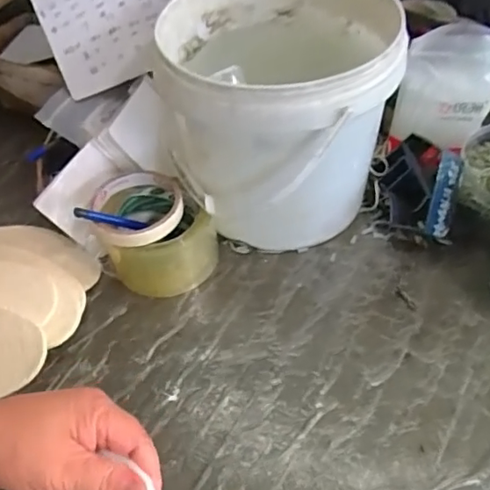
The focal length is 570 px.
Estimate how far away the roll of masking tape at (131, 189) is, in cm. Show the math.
Endpoints: (91, 206), (184, 206)
Real size ≈ 8.6 cm
Size in pixels = 184 - 91 = 93 px
Distance = focal length * real size / size in pixels = 570 * 8.6 / 93 = 52.7 cm
